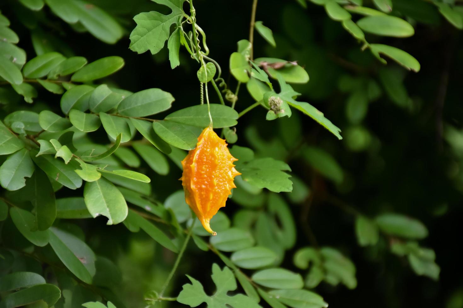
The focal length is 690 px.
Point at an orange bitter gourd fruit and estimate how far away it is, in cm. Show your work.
Location: (208, 177)
Endpoints: (204, 228), (211, 128)
Apparent span = sqrt((211 - 204)^2 + (228 - 128)^2) = 100 px
Physical span ≈ 5.7 cm
Depth = focal length * physical span / apparent span = 690 * 5.7 / 100 = 39.3 cm
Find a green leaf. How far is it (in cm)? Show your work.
Location: (203, 117)
Endpoints: (167, 116), (237, 116)
Apparent span = 237 - 167 = 70 px
Physical span ≈ 4.3 cm
Depth = focal length * physical span / apparent span = 690 * 4.3 / 70 = 42.4 cm
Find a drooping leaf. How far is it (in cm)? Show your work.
Location: (386, 26)
Endpoints: (357, 21), (414, 30)
Apparent span = sqrt((414 - 357)^2 + (30 - 21)^2) = 58 px
Physical span ≈ 4.2 cm
Depth = focal length * physical span / apparent span = 690 * 4.2 / 58 = 50.0 cm
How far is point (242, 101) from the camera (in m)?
0.602
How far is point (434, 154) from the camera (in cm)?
65.8
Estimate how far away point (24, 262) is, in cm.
43.4
